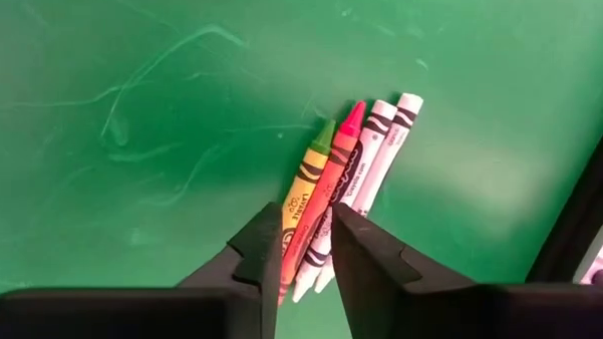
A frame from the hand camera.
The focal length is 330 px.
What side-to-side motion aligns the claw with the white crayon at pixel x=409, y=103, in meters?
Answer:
0.041 meters to the right
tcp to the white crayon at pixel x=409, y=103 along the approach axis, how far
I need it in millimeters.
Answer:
37 millimeters
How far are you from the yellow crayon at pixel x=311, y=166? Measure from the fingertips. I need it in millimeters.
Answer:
25 millimeters
